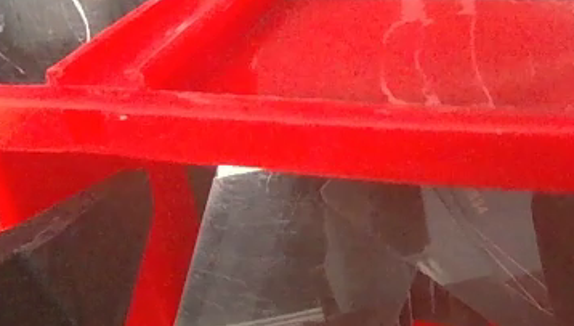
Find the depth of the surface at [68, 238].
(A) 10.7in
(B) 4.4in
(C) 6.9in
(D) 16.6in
B
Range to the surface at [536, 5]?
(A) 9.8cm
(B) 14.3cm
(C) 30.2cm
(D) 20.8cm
B
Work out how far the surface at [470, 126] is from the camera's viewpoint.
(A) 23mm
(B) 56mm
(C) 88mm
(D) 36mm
C
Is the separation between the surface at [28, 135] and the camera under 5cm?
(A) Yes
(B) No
B
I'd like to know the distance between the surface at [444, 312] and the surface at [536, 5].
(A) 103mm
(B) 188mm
A
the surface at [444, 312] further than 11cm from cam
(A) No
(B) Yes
B
